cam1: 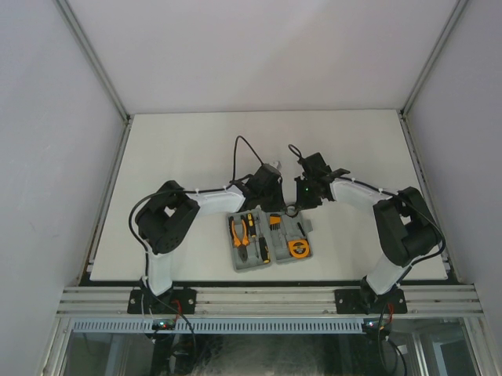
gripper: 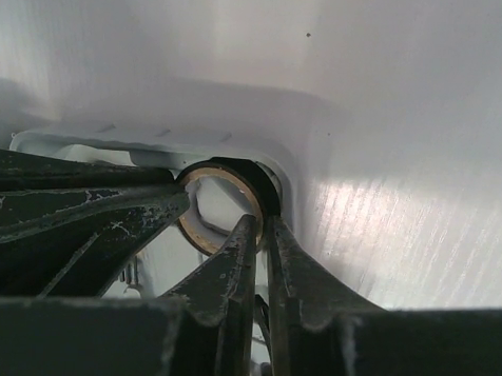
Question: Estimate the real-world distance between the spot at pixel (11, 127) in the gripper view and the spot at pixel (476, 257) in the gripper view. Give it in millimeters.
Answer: About 211 mm

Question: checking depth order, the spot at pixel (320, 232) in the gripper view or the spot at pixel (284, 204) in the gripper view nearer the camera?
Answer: The spot at pixel (284, 204) in the gripper view

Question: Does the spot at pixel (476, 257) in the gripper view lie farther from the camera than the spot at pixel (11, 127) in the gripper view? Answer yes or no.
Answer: No

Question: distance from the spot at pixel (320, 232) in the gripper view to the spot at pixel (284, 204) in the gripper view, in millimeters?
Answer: About 32 mm

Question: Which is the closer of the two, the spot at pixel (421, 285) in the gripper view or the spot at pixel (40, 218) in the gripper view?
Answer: The spot at pixel (40, 218) in the gripper view

